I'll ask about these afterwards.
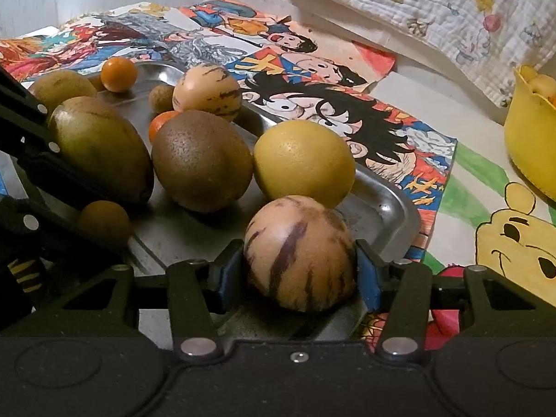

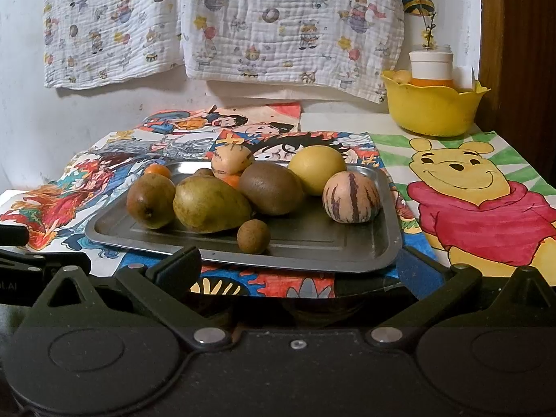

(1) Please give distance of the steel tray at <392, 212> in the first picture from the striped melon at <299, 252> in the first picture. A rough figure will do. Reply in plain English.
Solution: As the crow flies, the steel tray at <392, 212> in the first picture to the striped melon at <299, 252> in the first picture is 12 centimetres.
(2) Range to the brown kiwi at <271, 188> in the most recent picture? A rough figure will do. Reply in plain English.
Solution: The z-distance from the camera to the brown kiwi at <271, 188> in the most recent picture is 28 centimetres.
